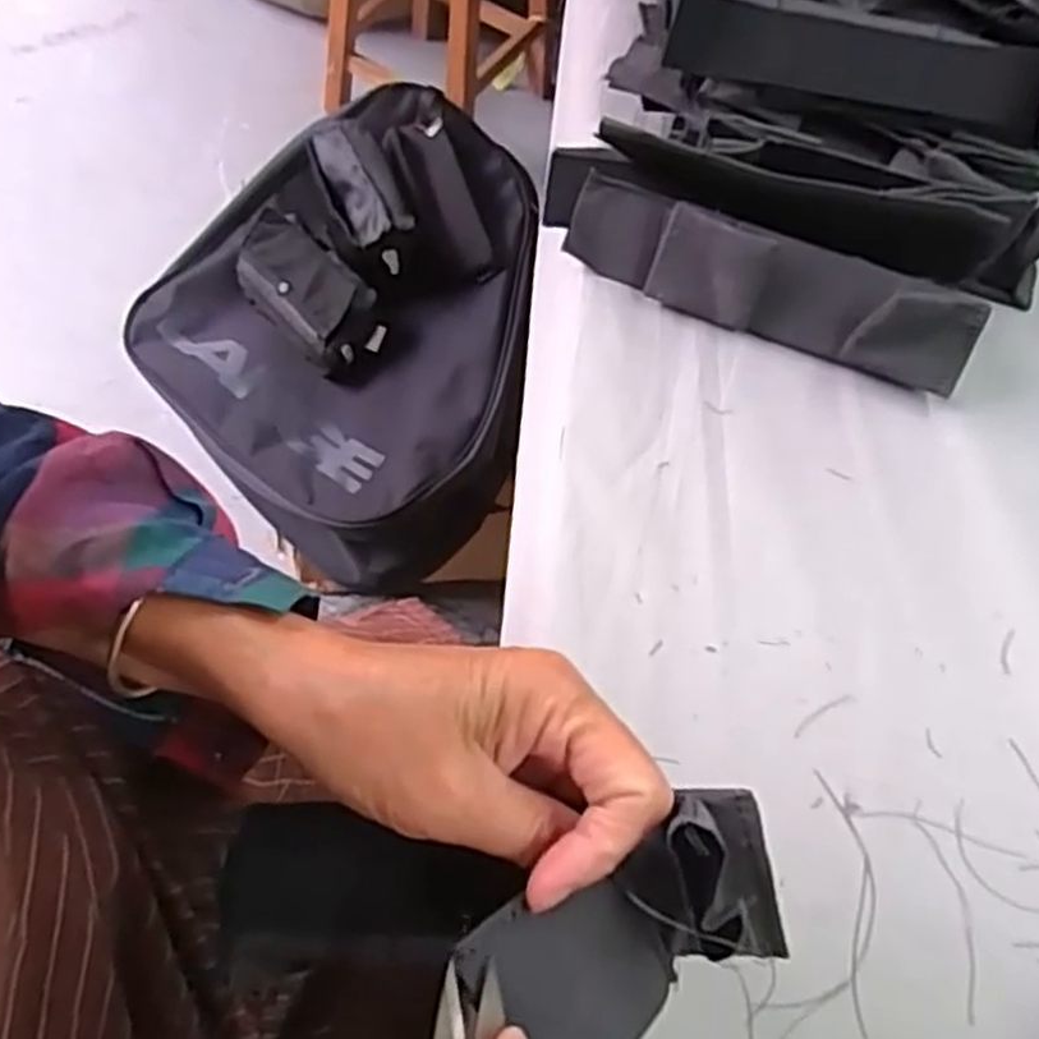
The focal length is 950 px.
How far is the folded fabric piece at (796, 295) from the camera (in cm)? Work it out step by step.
Edge pixels: (545, 211), (971, 351)
Real span ≈ 21.4 cm
Span in the image = √((971 − 545)² + (351 − 211)²) = 448 px
Depth = focal length × real span ÷ span in the image = 950 × 21.4 ÷ 448 = 45.4 cm
